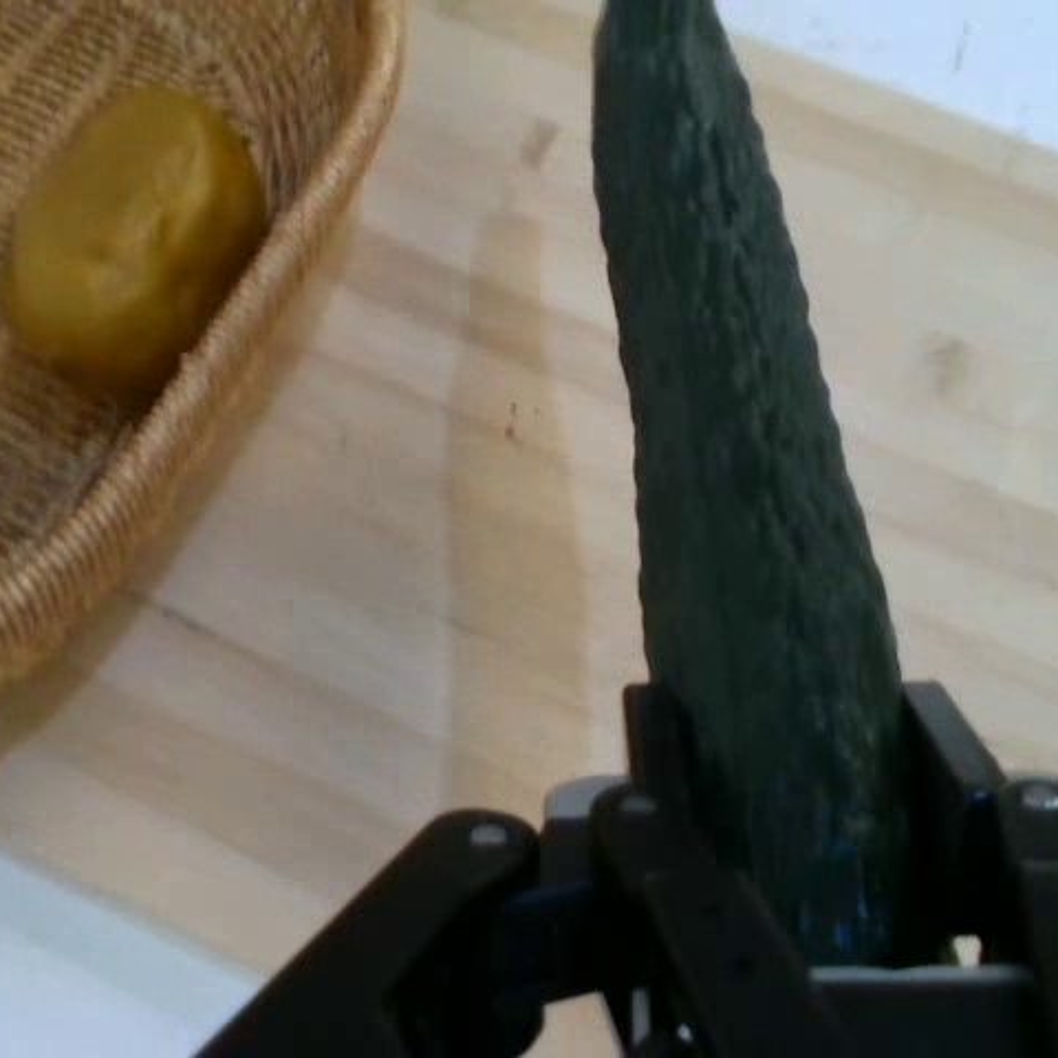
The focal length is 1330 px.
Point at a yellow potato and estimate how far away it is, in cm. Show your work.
Location: (139, 225)
Endpoints: (48, 365), (214, 110)
Span in the image = √((214 − 48)² + (365 − 110)²) = 304 px
Actual span ≈ 8.4 cm
Distance = focal length × actual span ÷ span in the image = 1330 × 8.4 ÷ 304 = 36.8 cm
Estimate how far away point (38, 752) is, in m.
0.345
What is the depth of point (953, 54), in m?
0.477
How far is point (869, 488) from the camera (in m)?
0.393
